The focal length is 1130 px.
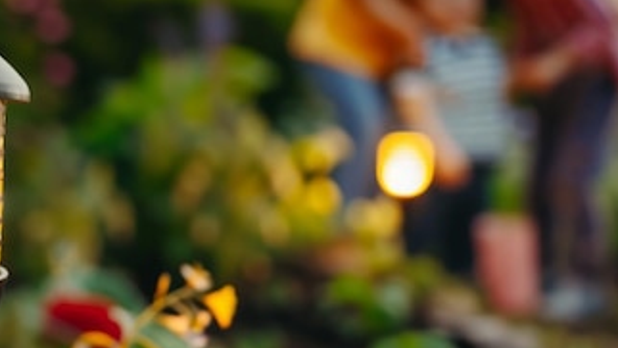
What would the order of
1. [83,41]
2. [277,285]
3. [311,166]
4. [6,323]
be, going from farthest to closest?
[83,41], [311,166], [277,285], [6,323]

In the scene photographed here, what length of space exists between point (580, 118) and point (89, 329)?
12.0 feet

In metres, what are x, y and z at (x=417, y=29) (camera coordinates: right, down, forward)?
(0.46, -0.62, 4.93)

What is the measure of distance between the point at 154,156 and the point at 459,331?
1403mm

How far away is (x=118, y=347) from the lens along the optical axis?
6.03 feet

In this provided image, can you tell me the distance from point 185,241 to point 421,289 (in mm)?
995

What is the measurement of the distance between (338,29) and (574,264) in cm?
164

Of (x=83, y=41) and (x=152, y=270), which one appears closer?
(x=152, y=270)

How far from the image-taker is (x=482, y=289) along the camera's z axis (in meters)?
5.28

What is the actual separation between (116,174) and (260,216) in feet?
2.22

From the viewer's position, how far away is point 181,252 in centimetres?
436

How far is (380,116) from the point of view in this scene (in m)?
5.14

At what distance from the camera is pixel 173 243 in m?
4.40

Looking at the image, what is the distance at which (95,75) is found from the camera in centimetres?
827

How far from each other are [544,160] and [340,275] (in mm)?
1614

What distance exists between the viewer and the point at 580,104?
537 cm

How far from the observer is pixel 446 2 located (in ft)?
16.3

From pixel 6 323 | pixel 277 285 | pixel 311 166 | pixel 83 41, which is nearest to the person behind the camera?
pixel 6 323

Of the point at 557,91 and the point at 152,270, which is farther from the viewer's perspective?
the point at 557,91

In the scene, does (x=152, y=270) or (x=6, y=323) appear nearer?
(x=6, y=323)

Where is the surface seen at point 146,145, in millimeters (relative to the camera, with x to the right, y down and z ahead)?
(-665, -118, 4633)

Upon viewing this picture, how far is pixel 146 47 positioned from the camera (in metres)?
8.58

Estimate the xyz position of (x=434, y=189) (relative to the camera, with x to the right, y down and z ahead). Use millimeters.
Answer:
(614, 76, 5602)
